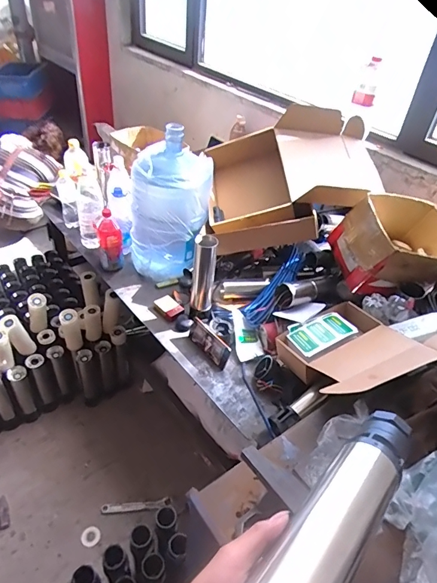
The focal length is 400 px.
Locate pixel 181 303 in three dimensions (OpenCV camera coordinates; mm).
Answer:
(-125, 41, 1353)

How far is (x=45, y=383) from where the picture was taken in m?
1.63

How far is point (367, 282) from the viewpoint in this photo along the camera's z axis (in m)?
1.22

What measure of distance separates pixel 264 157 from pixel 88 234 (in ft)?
2.41

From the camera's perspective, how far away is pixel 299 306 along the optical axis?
1.24 metres

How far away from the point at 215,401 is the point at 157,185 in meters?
0.67

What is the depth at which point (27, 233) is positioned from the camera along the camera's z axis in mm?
2637

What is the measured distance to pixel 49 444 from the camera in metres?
1.60

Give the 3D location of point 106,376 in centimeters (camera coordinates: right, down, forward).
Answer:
(-48.5, 36.8, 174.5)

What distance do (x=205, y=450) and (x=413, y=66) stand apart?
1.69 m

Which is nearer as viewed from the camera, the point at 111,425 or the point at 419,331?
the point at 419,331

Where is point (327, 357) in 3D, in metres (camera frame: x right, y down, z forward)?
(0.275, 0.167, 1.022)

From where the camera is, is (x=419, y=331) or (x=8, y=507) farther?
(x=8, y=507)

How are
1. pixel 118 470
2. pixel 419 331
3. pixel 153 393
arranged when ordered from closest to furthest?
pixel 419 331, pixel 118 470, pixel 153 393

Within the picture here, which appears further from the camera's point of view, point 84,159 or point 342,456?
point 84,159

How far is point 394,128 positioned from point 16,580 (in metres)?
2.14

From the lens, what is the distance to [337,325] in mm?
1136

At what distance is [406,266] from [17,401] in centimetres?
148.6

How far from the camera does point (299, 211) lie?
1.32m

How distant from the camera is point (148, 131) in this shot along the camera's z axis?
2.20 m

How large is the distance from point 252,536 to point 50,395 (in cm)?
154.9

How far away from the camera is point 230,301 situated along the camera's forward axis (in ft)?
4.35

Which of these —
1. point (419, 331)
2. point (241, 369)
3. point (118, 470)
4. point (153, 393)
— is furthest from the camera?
point (153, 393)
